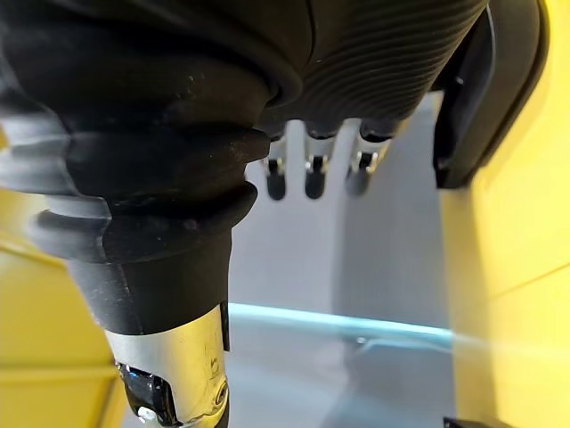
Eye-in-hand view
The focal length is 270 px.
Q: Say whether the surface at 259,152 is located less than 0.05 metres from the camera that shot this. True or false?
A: false
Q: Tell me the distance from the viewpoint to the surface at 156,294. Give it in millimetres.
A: The surface at 156,294 sits about 71 millimetres away.
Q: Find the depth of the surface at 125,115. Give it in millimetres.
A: 47 millimetres, roughly.
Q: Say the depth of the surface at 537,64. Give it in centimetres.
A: 19.0 centimetres, roughly.
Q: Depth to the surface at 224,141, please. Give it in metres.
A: 0.060 metres.
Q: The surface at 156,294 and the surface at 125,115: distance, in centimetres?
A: I get 4.5 centimetres.
